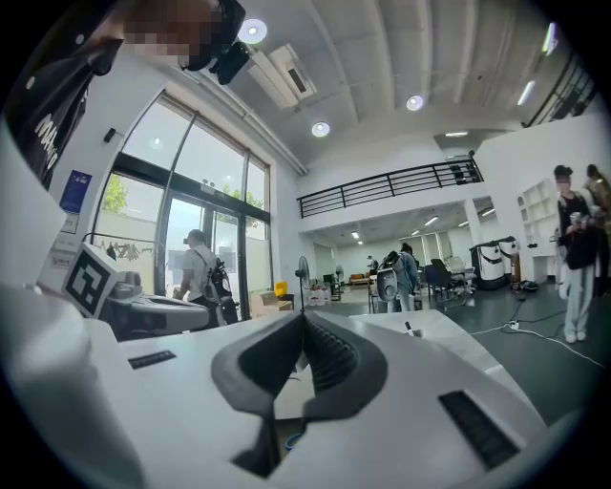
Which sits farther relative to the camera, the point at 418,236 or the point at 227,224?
the point at 418,236

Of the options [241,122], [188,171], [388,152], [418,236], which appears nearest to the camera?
[188,171]

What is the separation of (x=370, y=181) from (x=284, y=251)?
129.75 inches

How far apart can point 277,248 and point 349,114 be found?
4914 mm

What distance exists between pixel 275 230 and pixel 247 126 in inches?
113.36

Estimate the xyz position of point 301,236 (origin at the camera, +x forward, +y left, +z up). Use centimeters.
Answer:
(473.1, 17.3, 19.2)

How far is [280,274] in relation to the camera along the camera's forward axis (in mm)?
3447

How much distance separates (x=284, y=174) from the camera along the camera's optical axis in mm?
4420

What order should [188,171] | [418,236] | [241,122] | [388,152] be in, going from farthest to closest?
1. [418,236]
2. [388,152]
3. [241,122]
4. [188,171]

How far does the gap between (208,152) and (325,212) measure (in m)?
3.431

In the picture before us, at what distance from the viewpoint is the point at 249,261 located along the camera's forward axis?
3018 millimetres

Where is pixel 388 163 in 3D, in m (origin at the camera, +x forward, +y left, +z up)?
(3.764, -2.504, 2.408)

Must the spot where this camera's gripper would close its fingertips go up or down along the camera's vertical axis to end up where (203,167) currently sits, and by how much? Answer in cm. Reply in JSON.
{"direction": "up", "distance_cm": 152.7}

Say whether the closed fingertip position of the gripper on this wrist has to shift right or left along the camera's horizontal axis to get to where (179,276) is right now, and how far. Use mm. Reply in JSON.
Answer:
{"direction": "left", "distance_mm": 1846}

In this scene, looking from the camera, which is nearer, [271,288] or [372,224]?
[271,288]

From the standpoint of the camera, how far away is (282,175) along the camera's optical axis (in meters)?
4.253

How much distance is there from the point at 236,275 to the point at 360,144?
536.2 cm

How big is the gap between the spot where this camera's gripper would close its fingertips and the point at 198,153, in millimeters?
3500

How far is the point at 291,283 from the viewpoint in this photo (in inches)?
149.36

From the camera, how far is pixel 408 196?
10.915 ft

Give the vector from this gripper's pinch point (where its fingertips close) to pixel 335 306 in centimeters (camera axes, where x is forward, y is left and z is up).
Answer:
(384.7, -85.4, -181.0)

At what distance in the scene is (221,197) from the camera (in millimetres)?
2498

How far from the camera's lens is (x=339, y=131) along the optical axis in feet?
14.530

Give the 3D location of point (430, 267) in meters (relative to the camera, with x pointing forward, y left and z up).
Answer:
(2.560, -2.700, -0.562)

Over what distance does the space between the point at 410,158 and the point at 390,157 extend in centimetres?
62.3

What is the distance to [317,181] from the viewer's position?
482.5cm

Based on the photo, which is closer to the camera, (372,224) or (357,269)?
(372,224)
